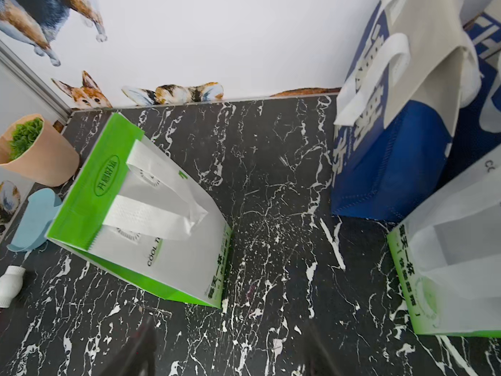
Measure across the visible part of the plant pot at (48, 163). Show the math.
True size ≈ 12.3 cm
Edge pixels: (27, 177), (50, 123)
Size in pixels = √((50 - 27)² + (177 - 123)²) = 59 px
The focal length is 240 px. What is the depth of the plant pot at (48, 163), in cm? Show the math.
Distance from the camera = focal length × true size / size in pixels = 240 × 12.3 / 59 = 50.0 cm
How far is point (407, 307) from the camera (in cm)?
30.5
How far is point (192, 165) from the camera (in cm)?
51.7
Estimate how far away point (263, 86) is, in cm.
55.1
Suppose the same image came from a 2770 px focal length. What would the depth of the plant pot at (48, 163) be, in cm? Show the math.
Distance from the camera = focal length × true size / size in pixels = 2770 × 12.3 / 59 = 577.5 cm
